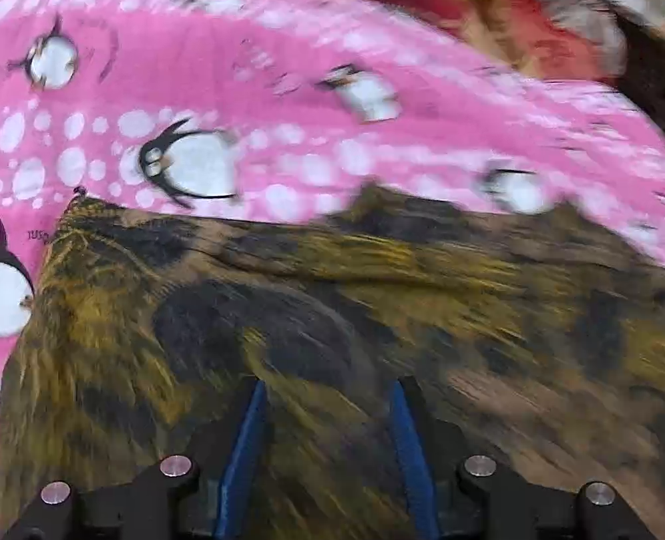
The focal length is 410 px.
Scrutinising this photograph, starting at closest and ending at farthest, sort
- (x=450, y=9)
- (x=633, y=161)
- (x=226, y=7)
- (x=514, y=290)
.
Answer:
(x=514, y=290) → (x=226, y=7) → (x=633, y=161) → (x=450, y=9)

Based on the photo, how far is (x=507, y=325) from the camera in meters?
0.169

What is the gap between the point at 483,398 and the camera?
0.142m

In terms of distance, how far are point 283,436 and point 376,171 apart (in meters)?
0.143

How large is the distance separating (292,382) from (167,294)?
0.053m

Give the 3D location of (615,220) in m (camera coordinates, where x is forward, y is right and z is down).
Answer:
(0.257, 0.215, -0.039)

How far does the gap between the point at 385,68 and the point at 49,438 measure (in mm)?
262

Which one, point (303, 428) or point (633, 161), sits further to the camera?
point (633, 161)

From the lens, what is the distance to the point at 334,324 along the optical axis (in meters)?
0.149

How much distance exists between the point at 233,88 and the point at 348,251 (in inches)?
4.51

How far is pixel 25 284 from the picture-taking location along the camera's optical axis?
13.1 cm

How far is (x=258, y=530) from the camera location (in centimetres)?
9.9

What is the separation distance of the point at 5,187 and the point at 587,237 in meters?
0.325

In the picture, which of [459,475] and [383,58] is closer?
[459,475]

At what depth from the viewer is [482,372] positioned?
15.0cm

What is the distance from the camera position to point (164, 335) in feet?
0.405

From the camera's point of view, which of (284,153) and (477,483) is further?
(284,153)

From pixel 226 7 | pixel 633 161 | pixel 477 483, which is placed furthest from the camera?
pixel 633 161

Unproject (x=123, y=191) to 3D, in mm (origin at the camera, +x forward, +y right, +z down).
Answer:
(171, -97, -37)

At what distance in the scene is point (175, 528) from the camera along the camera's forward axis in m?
0.059

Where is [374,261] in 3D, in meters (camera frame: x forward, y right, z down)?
(0.167, 0.017, -0.003)

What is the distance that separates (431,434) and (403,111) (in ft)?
0.648

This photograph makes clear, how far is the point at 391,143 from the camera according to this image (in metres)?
0.223
